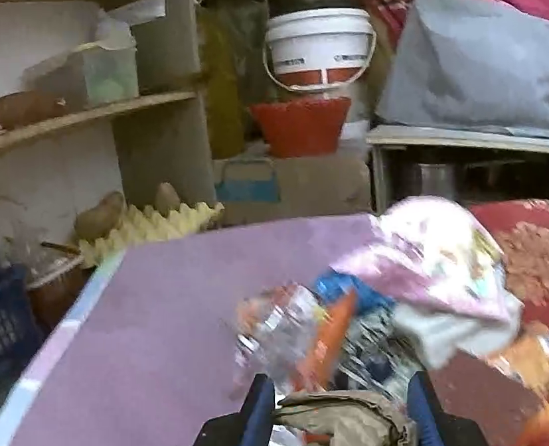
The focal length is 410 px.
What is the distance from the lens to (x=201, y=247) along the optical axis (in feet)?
1.75

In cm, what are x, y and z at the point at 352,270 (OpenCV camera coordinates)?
(4.5, 2.7, 23.6)

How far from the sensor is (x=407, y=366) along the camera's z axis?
25.9 cm

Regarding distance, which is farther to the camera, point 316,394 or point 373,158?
point 373,158

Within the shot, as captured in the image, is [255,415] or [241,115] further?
[241,115]

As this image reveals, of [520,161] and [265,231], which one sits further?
[520,161]

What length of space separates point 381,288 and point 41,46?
0.83m

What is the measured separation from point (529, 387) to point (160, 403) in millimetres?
249

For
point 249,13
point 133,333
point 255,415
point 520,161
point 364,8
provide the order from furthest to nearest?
point 249,13 > point 364,8 > point 520,161 > point 133,333 > point 255,415

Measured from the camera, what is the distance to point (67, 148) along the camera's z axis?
0.82 m

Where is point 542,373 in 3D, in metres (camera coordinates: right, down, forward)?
(0.155, 0.085, 0.191)

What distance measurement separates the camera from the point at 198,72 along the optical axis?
2.718ft

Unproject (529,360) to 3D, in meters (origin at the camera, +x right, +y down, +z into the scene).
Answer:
(0.148, 0.078, 0.197)

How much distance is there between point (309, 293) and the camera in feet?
0.81

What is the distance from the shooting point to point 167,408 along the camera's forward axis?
0.26 m

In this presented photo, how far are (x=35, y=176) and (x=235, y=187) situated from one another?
1.450ft

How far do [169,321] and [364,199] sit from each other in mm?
517

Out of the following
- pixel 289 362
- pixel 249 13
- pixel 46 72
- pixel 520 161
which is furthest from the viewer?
pixel 249 13

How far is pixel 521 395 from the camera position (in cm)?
17.3

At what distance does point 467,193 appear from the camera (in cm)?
102.5

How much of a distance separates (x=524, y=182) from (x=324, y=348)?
1018mm

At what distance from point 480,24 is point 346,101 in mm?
379

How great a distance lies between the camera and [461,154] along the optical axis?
0.97 meters
